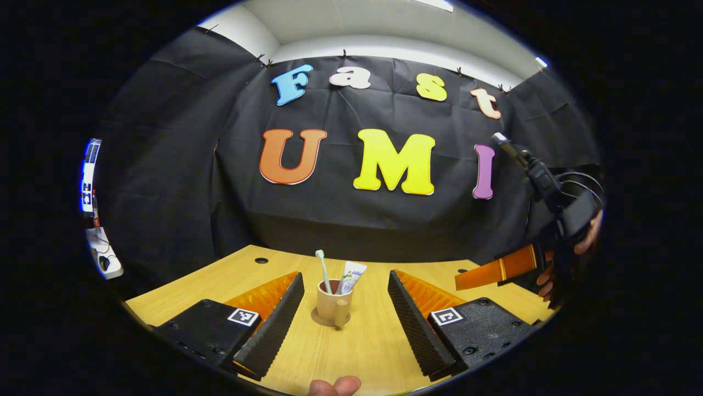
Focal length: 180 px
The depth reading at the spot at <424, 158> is 67 cm.
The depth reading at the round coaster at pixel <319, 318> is 30 cm.
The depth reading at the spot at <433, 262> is 73 cm.
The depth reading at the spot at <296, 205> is 68 cm.
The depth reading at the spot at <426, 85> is 67 cm.
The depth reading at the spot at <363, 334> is 26 cm.
